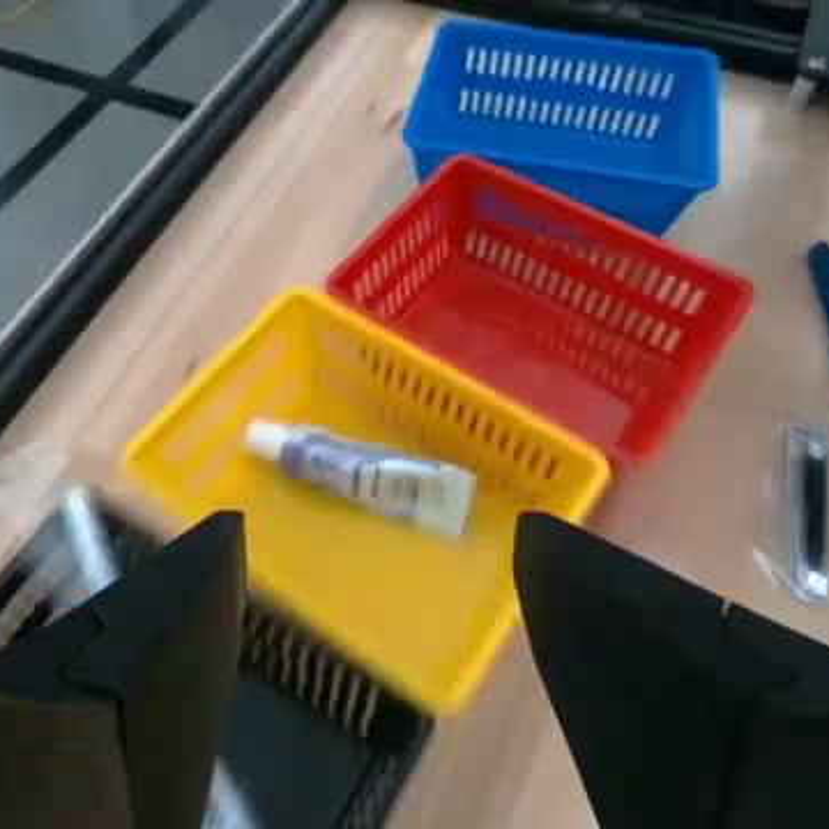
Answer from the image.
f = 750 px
I need to know whether the yellow basket near (x=399, y=590) is less than 50 centimeters from the hand's fingertips. (yes/no) -> Yes.
Relative to the gripper, how far over to the left or right is the small white tube near (x=411, y=487)? Answer in centimetres. A rough figure will do. -> 3 centimeters to the right.
In this wrist-cam shot, should you move up or down to point straight at the black basket near (x=323, y=740)? -> Down.
Do you need to move left to be aligned with the white cap near (x=268, y=436)? (yes/no) -> Yes.
How far ahead along the tool axis is the white cap near (x=268, y=436) from the TCP? Answer in centimetres. A rough figure will do. -> Roughly 21 centimeters.
